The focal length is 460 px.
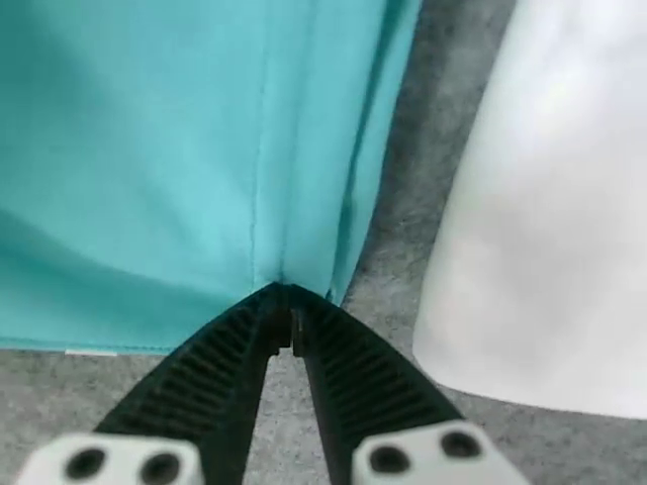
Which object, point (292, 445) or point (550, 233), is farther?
point (292, 445)

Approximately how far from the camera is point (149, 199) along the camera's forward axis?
0.122 m

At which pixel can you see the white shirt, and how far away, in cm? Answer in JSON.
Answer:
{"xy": [546, 203], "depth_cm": 9.7}

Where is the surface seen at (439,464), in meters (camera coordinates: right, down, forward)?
(0.019, 0.036, 0.074)

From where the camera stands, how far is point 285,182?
112 millimetres

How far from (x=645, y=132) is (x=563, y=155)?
0.015 meters

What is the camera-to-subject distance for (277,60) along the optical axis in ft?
0.323

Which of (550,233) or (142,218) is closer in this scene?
(550,233)

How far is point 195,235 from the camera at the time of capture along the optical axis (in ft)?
0.413

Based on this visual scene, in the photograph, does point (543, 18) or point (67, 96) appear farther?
point (67, 96)

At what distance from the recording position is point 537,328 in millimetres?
108

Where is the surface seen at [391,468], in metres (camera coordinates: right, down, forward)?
(0.012, 0.038, 0.077)

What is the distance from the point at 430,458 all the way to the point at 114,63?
10.3 cm

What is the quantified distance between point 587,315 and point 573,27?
6.2 centimetres

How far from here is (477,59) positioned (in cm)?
10.2

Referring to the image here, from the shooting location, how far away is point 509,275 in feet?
0.342

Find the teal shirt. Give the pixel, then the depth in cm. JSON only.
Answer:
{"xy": [152, 152], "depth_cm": 11.5}

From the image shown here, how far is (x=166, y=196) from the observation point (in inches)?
4.77

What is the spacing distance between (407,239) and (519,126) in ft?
0.140
